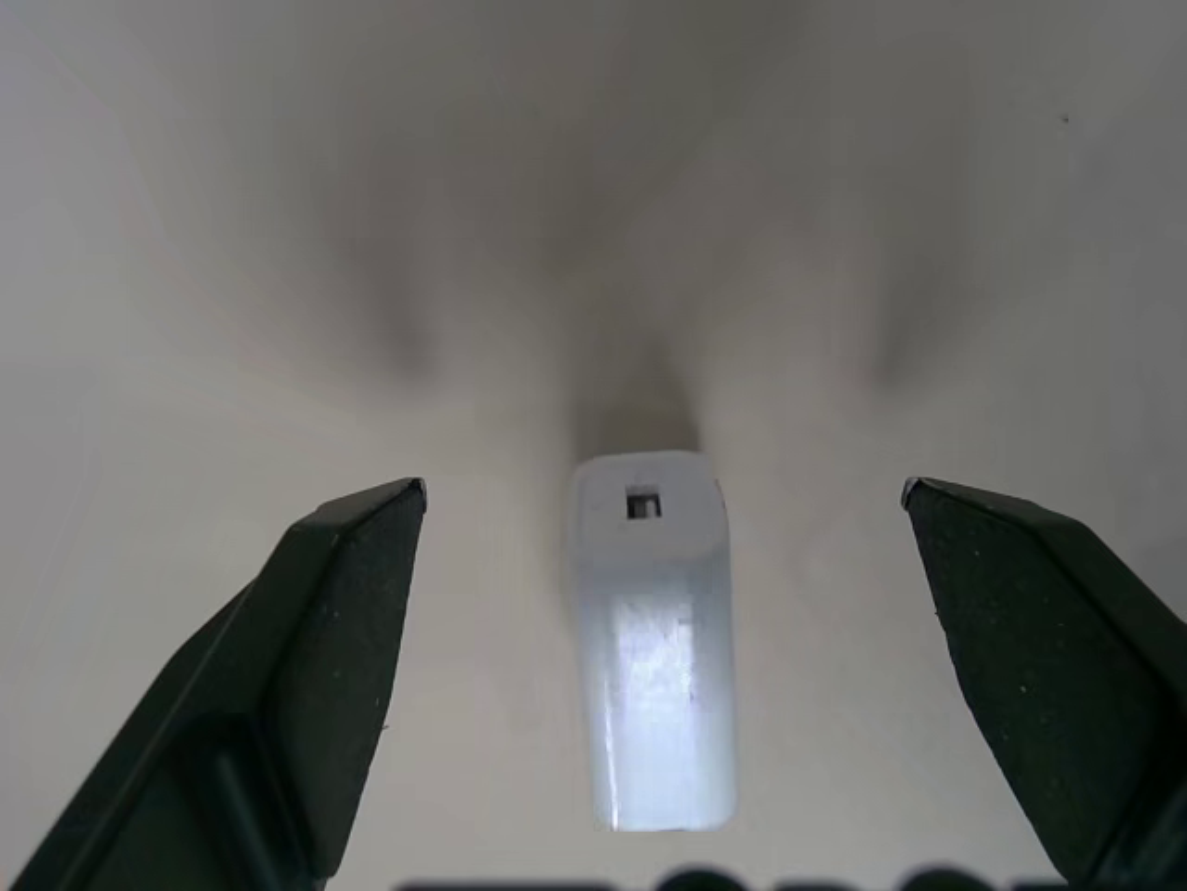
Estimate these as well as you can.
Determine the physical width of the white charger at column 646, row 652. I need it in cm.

around 2.2 centimeters

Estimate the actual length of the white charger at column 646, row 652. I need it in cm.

around 5.8 centimeters

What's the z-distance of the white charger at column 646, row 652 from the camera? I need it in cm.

around 10.2 centimeters

